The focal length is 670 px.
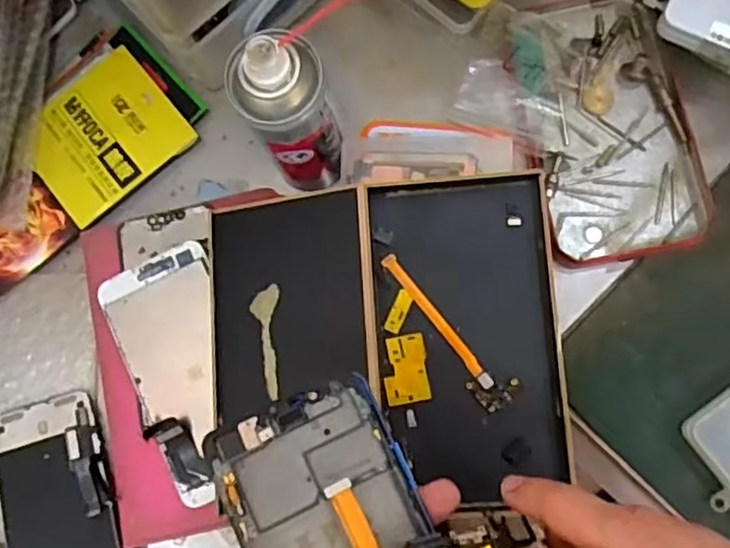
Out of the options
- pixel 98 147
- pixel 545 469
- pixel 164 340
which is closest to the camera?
pixel 545 469

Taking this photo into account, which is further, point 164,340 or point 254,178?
point 254,178

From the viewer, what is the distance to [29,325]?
45.1cm

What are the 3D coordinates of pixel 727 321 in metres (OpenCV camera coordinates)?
(0.247, 0.033, 0.457)

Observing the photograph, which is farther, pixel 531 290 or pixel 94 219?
pixel 94 219

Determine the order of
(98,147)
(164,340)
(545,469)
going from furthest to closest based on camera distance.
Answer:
(98,147)
(164,340)
(545,469)

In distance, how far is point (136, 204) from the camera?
0.465m

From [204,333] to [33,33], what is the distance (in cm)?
24.4

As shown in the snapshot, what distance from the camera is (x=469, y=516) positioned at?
279 mm

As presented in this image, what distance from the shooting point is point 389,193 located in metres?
0.407

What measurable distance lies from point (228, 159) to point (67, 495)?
9.58 inches

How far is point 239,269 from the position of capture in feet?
1.353

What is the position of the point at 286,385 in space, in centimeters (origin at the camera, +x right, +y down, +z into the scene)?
(-4.6, 6.6, 39.6)

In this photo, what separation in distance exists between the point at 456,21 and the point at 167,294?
26.4 centimetres

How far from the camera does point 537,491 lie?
0.265m

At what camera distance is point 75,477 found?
0.420 metres

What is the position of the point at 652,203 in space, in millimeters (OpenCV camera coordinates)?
(188, -46, 439)

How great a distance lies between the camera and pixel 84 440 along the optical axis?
0.435m

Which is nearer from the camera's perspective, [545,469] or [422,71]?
[545,469]

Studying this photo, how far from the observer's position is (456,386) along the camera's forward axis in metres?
0.387

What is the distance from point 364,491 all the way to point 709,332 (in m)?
0.298

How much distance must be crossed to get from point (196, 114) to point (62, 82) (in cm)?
10.5

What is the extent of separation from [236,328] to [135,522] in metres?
0.139
